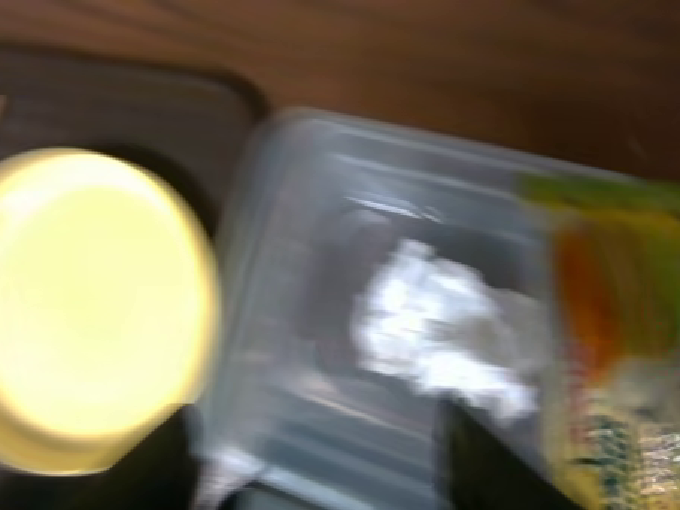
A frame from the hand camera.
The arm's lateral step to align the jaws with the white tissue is 0.062m right.
